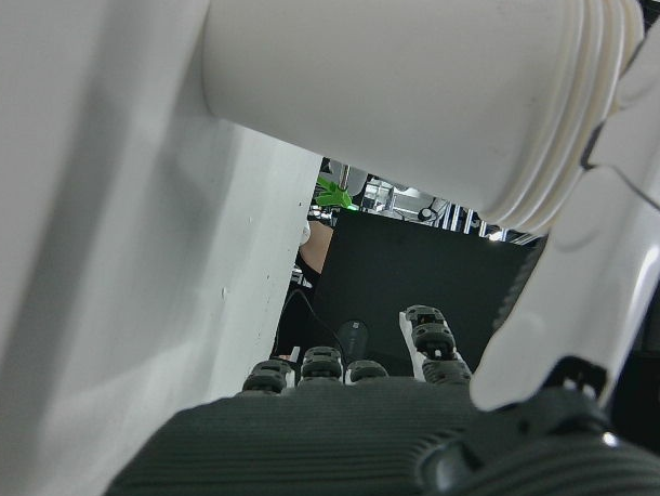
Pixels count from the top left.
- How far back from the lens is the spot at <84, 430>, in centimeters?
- 14.7 cm.
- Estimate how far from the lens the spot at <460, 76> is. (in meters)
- 0.142 m.
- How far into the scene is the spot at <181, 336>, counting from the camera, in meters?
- 0.216 m.
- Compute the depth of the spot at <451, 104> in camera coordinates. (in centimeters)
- 14.5 cm.
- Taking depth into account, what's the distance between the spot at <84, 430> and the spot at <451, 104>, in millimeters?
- 143 mm.
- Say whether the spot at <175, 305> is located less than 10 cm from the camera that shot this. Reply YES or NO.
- NO.
